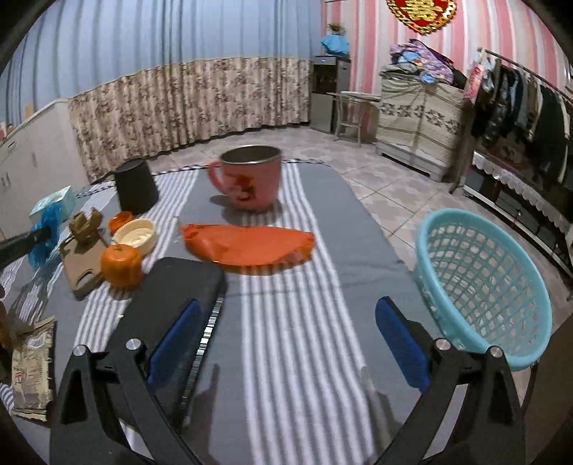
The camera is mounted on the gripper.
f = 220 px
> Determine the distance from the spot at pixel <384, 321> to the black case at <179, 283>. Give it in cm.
Roughly 15.5 centimetres in a straight line.
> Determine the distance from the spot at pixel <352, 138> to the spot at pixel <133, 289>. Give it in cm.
Roughly 259.2 centimetres in a straight line.
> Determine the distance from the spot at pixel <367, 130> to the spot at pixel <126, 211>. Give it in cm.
Roughly 252.8 centimetres in a straight line.
